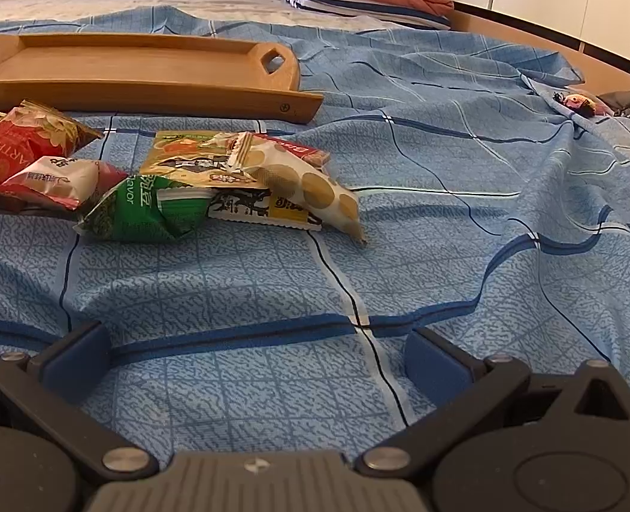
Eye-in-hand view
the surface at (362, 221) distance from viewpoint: 23.5 cm
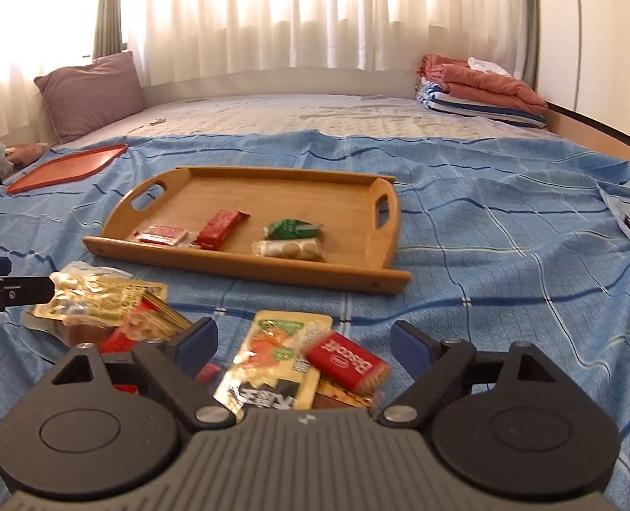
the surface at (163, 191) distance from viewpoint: 49.4 cm
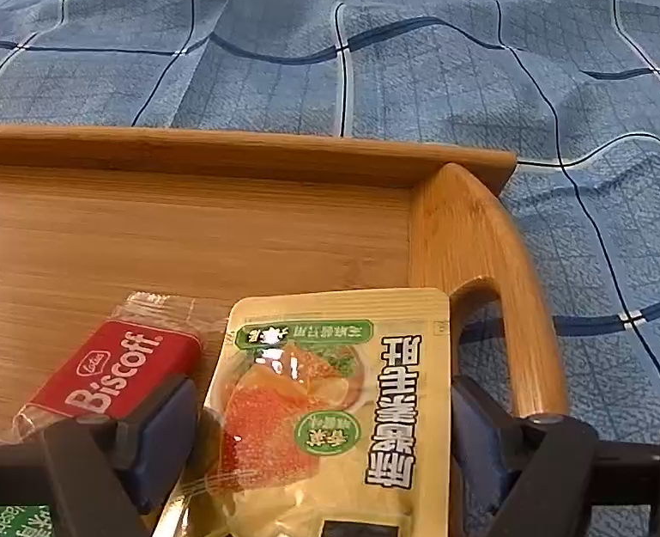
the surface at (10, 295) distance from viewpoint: 21.3 cm
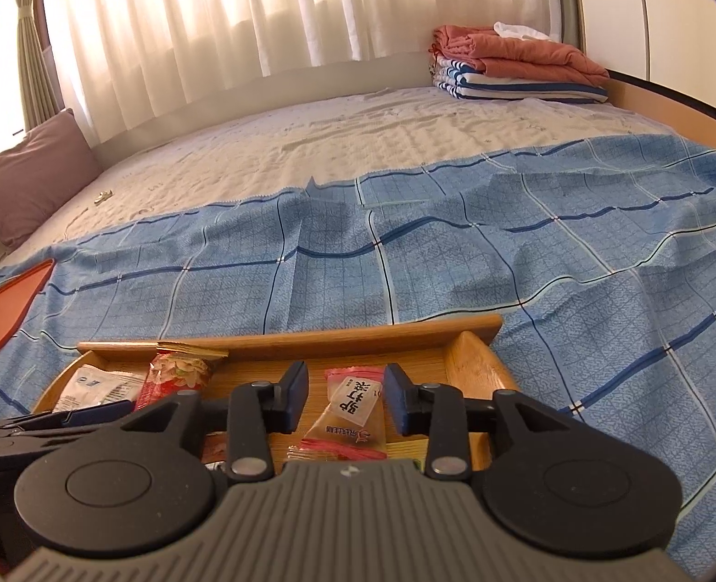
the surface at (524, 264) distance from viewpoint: 27.4 cm
